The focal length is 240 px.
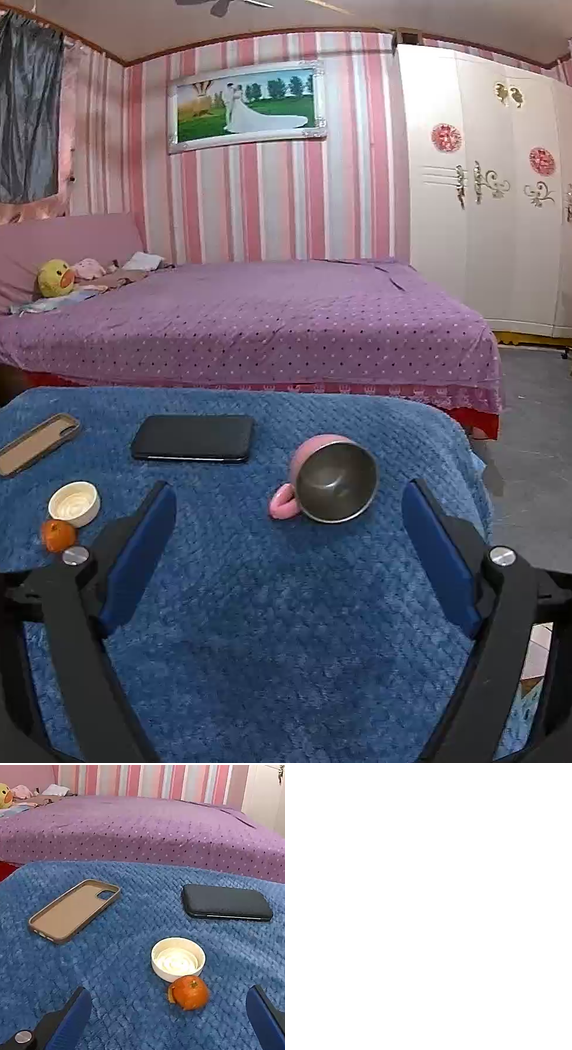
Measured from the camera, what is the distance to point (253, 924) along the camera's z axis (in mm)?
345

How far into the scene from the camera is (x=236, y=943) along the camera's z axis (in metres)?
0.310

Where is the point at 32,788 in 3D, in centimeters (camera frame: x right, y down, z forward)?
(-119.0, -127.0, 208.1)

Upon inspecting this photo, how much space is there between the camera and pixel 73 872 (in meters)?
0.433

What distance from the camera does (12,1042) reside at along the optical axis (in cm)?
6.3

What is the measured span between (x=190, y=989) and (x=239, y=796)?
249.3 centimetres

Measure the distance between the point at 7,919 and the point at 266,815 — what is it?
2472 millimetres

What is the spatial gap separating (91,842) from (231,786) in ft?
7.366

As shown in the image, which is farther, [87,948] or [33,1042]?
[87,948]

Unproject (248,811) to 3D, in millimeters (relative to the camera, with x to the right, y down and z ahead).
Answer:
(1029, -994, 2065)

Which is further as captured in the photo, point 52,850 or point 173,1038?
point 52,850

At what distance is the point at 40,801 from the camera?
176.4cm

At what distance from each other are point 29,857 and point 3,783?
1261mm

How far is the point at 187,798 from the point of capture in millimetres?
2621

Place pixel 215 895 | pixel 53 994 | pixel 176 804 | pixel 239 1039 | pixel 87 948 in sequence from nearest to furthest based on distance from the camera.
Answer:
pixel 239 1039 → pixel 53 994 → pixel 87 948 → pixel 215 895 → pixel 176 804

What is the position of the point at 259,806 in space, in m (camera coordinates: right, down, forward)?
(1.139, -1.058, 2.017)

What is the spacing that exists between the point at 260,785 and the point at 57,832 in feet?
6.550

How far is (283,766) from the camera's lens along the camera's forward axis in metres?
1.758

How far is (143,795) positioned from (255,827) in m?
1.738

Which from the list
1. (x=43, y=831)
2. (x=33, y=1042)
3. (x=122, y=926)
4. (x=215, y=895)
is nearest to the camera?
(x=33, y=1042)

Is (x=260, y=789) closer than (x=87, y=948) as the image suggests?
No

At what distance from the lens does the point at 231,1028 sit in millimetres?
192

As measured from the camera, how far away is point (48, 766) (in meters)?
2.370
